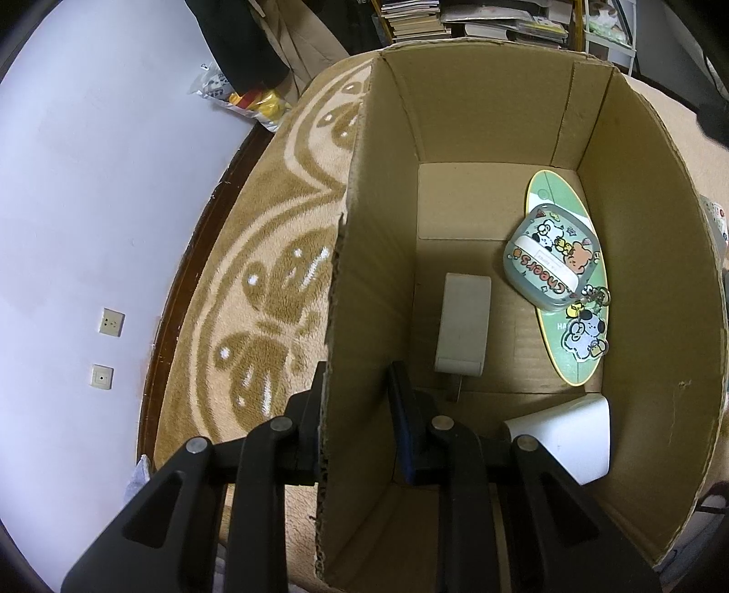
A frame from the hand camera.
[request] Give the depth of pixel x=261, y=256 relative to the camera. (Unit: millimetres) Just the number.
[reply] 264
[request] Which is closer to where the photo was taken from, pixel x=289, y=330 or pixel x=259, y=184?
[reply] pixel x=289, y=330
[request] Give me the range from the camera to pixel x=577, y=184. (Unit: millimetres) Just the number.
[reply] 154
[request] Pixel x=272, y=220 is further than pixel x=403, y=433 by how much (millimetres)? Just the number.
[reply] 197
[request] Give the depth of pixel x=415, y=127 relative to the camera. (Unit: millimetres) Just the number.
[reply] 163
